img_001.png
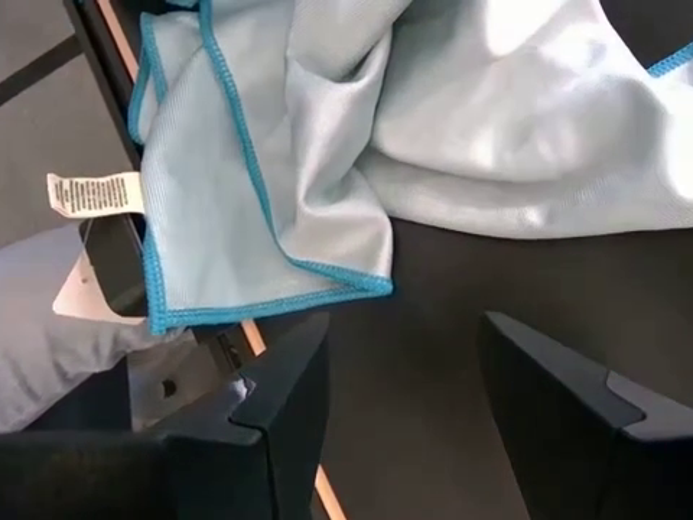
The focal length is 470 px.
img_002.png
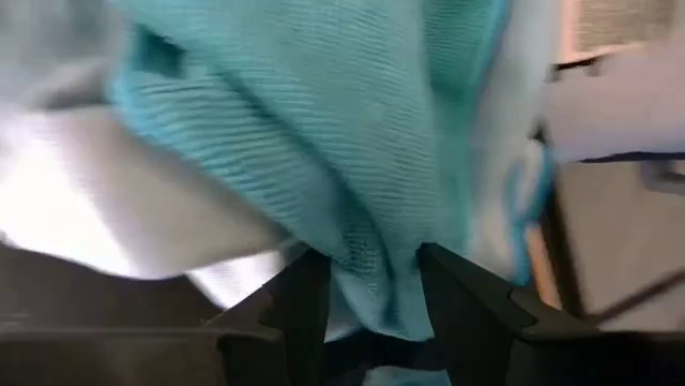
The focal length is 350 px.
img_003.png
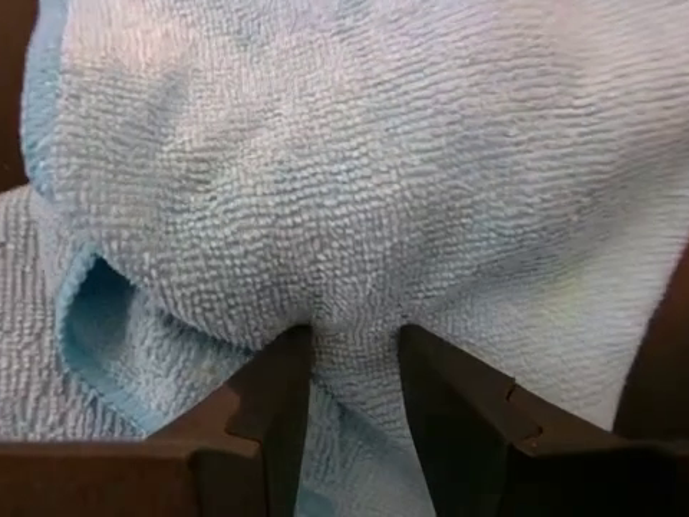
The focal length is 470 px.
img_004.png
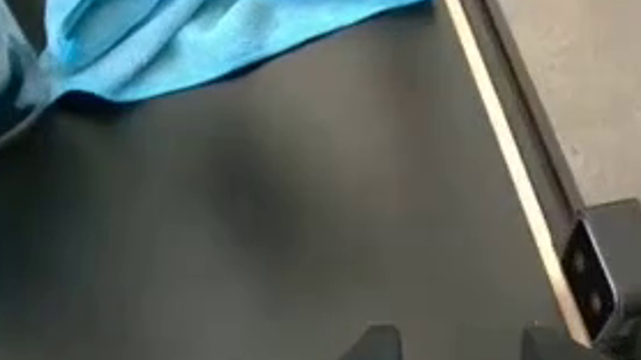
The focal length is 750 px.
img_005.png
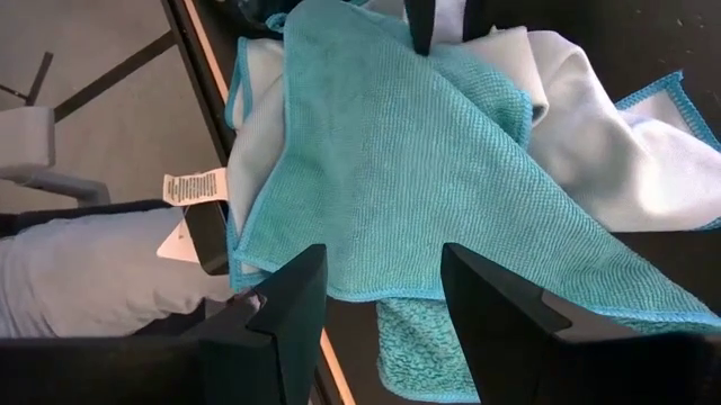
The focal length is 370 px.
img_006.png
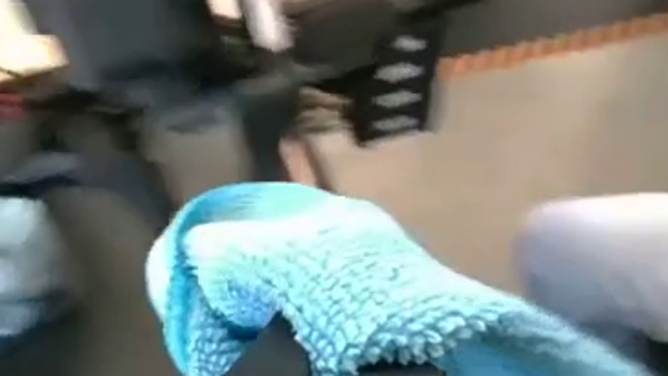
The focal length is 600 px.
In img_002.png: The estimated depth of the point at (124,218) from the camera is 9.9 cm.
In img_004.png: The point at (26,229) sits 38.2 cm from the camera.
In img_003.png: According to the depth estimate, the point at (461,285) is 10.9 cm from the camera.
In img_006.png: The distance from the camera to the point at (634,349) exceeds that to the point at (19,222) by 46.1 cm.
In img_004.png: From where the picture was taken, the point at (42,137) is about 41.4 cm away.
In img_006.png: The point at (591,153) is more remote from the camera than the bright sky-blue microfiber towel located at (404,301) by 159.6 cm.
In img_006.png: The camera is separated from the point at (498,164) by 167.1 cm.
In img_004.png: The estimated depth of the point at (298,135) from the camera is 38.9 cm.
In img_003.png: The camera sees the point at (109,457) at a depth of 3.3 cm.
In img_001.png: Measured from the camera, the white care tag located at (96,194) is 19.6 cm away.
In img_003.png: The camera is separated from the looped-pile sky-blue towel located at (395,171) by 9.5 cm.
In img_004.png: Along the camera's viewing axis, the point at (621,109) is 133.9 cm out.
